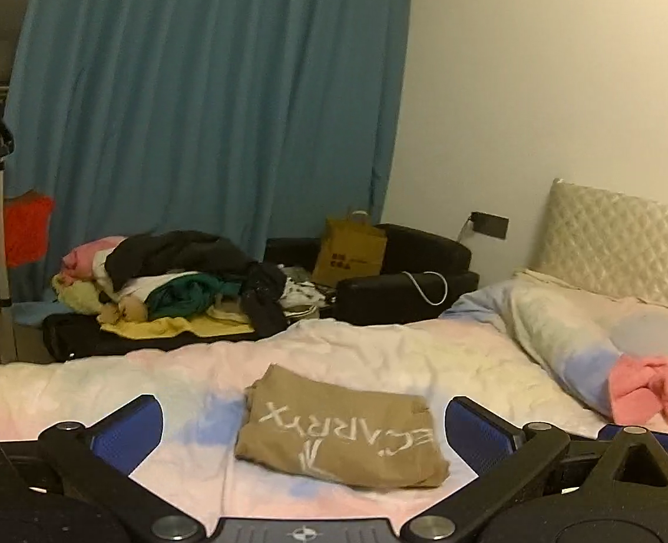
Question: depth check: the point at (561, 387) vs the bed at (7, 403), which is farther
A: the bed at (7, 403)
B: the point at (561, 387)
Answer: B

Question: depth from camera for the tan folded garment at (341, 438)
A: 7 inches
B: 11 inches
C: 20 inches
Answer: C

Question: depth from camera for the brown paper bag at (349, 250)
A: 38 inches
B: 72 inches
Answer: B

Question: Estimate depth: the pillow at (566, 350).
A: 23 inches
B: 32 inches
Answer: B

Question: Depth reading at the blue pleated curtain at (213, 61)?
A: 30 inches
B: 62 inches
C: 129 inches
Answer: B

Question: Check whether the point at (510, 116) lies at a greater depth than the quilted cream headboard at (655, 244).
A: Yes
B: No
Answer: A

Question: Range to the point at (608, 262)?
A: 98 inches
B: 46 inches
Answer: B

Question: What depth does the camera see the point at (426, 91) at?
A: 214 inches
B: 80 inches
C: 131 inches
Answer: B

